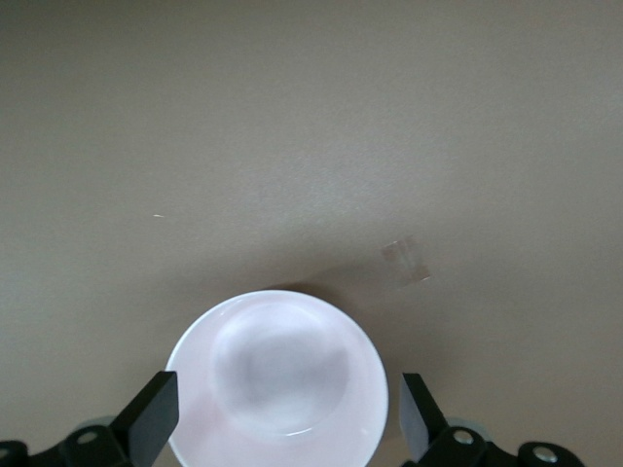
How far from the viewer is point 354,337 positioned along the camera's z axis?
0.692 ft

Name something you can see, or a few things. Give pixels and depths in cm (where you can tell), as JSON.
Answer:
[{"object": "pink bowl", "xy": [277, 377], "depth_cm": 24.1}, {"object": "small clear scrap", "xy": [406, 262]}]

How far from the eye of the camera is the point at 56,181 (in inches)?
9.34

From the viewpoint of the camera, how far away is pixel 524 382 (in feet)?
0.792

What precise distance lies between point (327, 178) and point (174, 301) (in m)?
0.125

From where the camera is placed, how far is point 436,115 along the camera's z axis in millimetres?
238

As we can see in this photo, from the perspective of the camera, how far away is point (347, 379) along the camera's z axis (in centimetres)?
23.8

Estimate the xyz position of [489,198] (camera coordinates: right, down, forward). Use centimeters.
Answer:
(11.1, -2.5, 23.9)

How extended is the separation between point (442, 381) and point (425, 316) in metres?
0.044

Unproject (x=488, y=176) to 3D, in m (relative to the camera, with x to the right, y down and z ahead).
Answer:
(0.111, -0.039, 0.239)

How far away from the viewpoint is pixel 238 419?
0.239 metres

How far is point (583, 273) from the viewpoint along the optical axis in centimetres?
24.0

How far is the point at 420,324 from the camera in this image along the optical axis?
0.790 ft

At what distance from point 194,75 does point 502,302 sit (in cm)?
24.4

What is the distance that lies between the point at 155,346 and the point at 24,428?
98 mm
